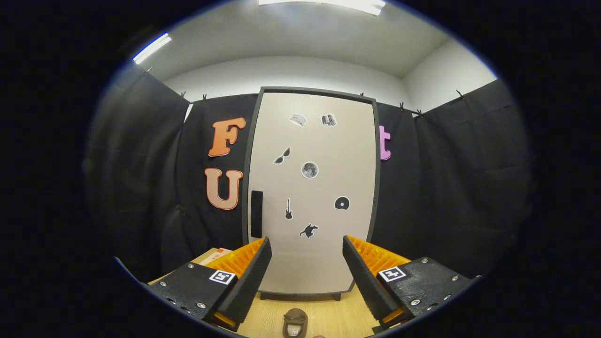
the surface at column 300, row 75 distance to camera - 109.0 centimetres
the surface at column 229, row 157 camera depth - 91.1 centimetres
the surface at column 396, row 84 vs the cabinet seen at column 312, row 192 farther - the surface at column 396, row 84
est. distance the cabinet seen at column 312, row 192 to the surface at column 396, row 84 - 170.5 centimetres
